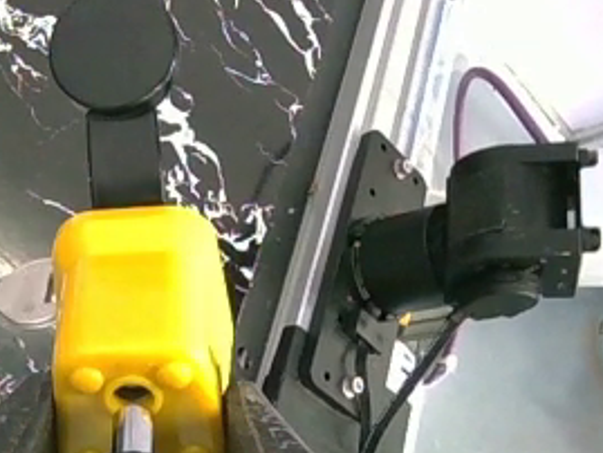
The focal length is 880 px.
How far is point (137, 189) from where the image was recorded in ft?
0.48

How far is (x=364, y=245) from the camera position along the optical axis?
56.5 centimetres

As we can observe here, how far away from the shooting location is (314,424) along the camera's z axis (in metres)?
0.52

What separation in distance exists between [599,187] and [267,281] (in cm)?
18.5

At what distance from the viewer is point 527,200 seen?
0.49 metres

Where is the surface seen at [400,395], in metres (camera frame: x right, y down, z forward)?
(0.059, 0.104, 0.547)

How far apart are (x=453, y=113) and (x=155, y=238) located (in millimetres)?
624

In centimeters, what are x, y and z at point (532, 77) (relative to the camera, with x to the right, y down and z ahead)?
(20.7, -13.5, 86.0)

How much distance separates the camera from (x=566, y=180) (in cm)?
49.3

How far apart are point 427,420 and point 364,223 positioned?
0.15m

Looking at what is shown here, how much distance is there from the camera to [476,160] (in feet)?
1.66

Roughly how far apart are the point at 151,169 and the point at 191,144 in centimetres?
36.1

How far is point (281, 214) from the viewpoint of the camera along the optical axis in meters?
0.55

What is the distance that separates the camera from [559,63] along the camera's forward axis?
0.84m

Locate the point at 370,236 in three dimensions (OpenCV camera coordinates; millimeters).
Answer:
(42, 7, 564)

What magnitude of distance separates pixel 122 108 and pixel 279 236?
404mm

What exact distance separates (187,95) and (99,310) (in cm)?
39.6

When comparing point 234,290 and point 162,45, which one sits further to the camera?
point 234,290

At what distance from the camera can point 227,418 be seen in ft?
0.40
